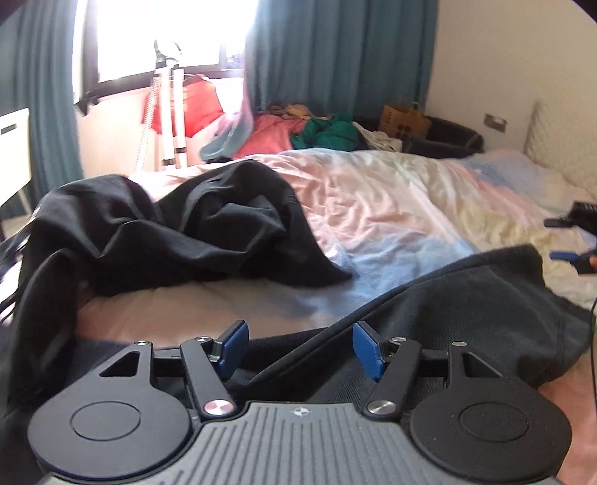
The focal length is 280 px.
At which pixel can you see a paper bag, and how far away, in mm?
(403,116), 1583 mm

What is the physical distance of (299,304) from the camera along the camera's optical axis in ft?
0.911

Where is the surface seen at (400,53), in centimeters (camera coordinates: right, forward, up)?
(70.9, 153.8, 151.9)

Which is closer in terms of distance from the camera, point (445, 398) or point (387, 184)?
point (445, 398)

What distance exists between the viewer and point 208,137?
4.311ft

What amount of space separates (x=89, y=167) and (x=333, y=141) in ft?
4.782

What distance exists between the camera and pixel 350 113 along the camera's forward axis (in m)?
1.680

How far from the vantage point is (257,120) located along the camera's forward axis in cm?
132.6

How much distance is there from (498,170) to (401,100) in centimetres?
106.2

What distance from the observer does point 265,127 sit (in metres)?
1.324

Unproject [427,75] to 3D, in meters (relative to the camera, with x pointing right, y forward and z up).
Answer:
(0.962, 1.658, 1.443)

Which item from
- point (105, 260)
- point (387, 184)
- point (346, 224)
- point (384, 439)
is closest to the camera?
point (384, 439)

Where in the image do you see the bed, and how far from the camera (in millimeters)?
[392, 209], 470 millimeters

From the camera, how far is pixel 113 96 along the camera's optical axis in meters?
1.153

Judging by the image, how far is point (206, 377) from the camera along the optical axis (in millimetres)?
74

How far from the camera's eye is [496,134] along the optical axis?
133.5 centimetres

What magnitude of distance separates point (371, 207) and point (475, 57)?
1824 millimetres

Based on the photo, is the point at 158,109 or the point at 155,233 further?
the point at 158,109

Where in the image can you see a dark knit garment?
(466, 310)

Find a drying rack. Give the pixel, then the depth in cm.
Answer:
[169, 111], 93.7 cm

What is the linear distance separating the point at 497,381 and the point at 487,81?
80.09 inches
